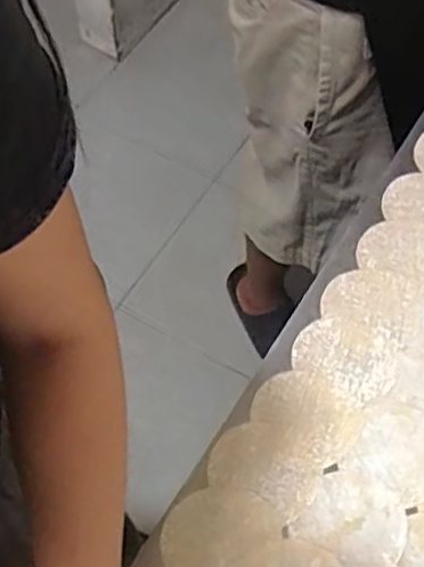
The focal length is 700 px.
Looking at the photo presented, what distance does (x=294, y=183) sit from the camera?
3.456ft

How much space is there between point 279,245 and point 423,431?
25.59 inches

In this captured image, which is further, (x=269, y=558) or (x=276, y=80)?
(x=276, y=80)

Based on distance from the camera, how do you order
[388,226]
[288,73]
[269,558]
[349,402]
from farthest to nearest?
1. [288,73]
2. [388,226]
3. [349,402]
4. [269,558]

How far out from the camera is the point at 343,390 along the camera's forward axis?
1.837 ft

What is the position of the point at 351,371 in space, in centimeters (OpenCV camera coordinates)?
(11.6, 7.3, 56.9)

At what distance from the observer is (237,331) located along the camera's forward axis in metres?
1.44

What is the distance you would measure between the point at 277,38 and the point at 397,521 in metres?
0.61

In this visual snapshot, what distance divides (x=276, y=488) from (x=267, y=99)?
1.952ft

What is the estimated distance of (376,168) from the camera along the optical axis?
99.0 cm

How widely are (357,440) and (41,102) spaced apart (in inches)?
14.16

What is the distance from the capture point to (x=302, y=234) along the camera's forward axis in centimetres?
109.5

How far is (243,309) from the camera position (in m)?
1.44

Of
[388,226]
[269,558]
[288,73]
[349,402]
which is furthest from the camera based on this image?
[288,73]

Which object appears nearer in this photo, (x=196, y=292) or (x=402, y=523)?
(x=402, y=523)

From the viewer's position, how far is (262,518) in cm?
50.8

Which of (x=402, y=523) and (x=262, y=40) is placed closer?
(x=402, y=523)

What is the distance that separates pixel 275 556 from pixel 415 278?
27.3cm

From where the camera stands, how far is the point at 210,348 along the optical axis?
1.46 meters

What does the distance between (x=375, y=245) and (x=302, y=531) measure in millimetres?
264

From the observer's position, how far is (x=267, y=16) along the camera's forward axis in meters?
0.87

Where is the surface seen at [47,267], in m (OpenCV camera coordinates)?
(-0.078, -0.007, 0.338)

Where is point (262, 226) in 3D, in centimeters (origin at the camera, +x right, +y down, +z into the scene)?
(8.5, -9.3, 116.3)
